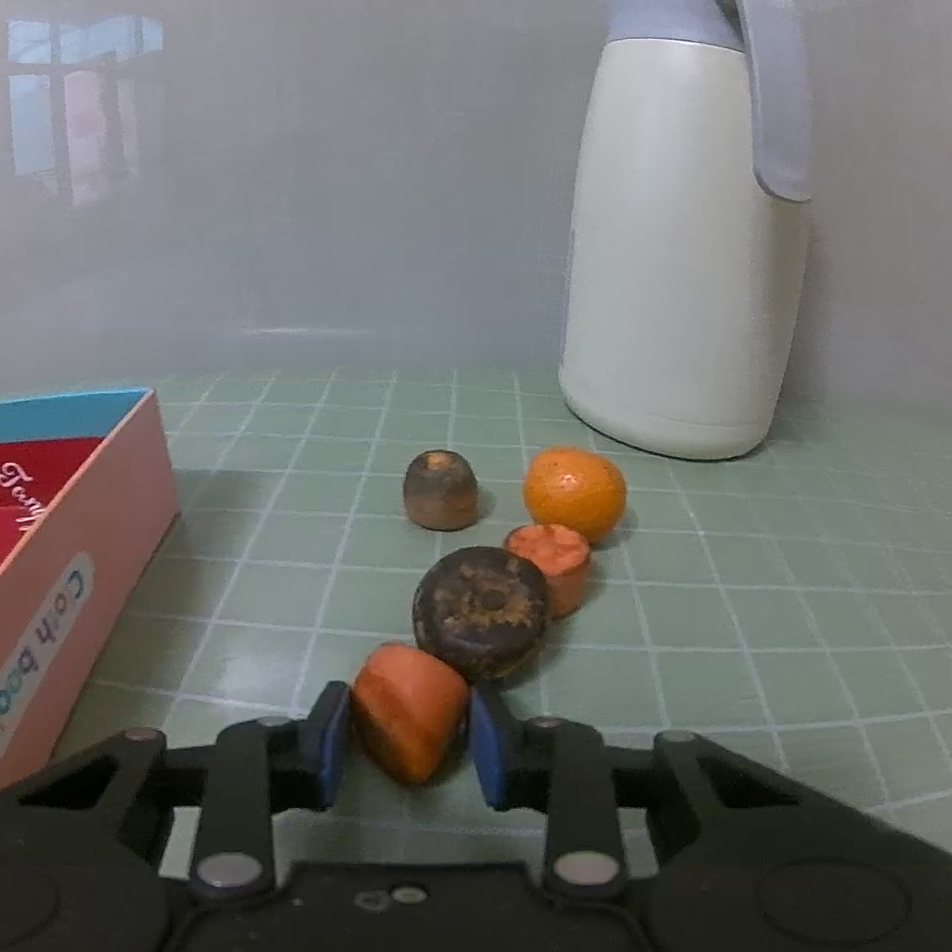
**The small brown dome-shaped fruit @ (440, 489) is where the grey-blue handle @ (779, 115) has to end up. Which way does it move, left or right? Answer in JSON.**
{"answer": "left"}

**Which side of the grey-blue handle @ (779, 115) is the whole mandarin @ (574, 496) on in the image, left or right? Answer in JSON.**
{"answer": "left"}

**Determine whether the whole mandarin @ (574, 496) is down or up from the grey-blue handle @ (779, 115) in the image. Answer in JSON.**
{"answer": "down"}

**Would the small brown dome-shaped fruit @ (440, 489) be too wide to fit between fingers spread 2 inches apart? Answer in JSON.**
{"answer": false}

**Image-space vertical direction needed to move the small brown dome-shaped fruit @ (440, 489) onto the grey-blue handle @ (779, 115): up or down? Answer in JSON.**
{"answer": "up"}

